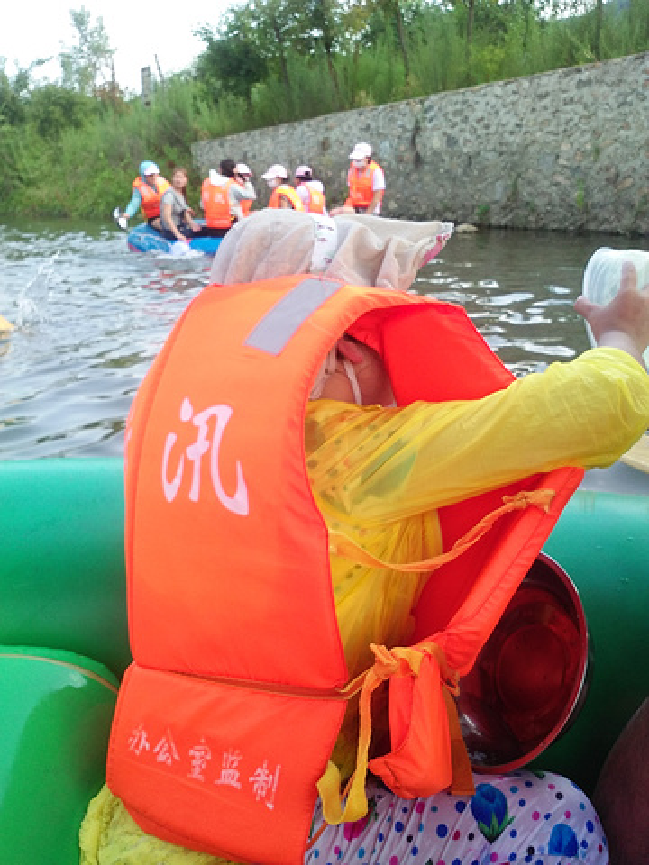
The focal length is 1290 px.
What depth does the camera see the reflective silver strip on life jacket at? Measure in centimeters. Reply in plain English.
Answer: Close to 152 centimetres.
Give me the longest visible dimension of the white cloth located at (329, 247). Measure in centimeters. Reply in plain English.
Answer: Roughly 29 centimetres.
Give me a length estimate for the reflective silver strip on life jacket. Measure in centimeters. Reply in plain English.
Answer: 12 centimetres end to end.
